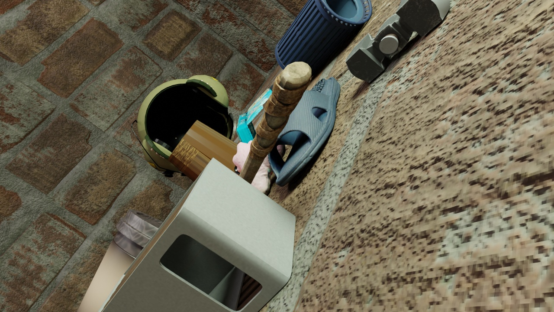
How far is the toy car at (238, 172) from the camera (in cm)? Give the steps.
Edges: (234, 170), (273, 172)
Physical span across the view: about 7.2 cm
Span in the image = sqrt((273 - 234)^2 + (172 - 170)^2) = 39 px
Focal length: about 400 px
Depth = focal length * physical span / span in the image = 400 * 7.2 / 39 = 73.8 cm
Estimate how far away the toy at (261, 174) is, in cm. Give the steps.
Edges: (283, 145), (264, 193)
Physical span across the view: about 8.6 cm
Span in the image = sqrt((283 - 264)^2 + (193 - 145)^2) = 52 px
Depth = focal length * physical span / span in the image = 400 * 8.6 / 52 = 66.2 cm
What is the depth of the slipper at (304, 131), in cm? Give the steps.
Edges: (338, 82), (275, 182)
Physical span across the view: about 18.1 cm
Span in the image = sqrt((338 - 275)^2 + (182 - 82)^2) = 118 px
Depth = focal length * physical span / span in the image = 400 * 18.1 / 118 = 61.4 cm
